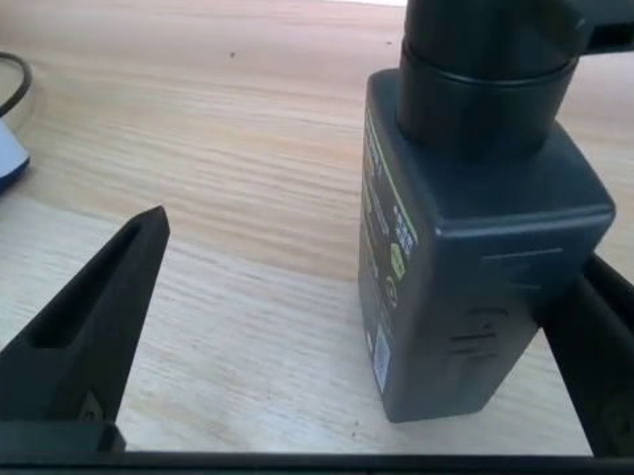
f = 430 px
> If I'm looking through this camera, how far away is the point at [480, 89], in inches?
2.7
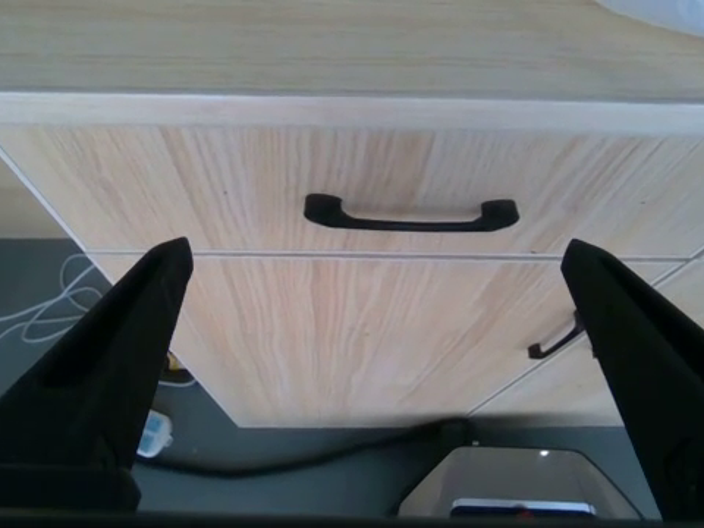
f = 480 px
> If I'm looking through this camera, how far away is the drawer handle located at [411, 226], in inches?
11.1
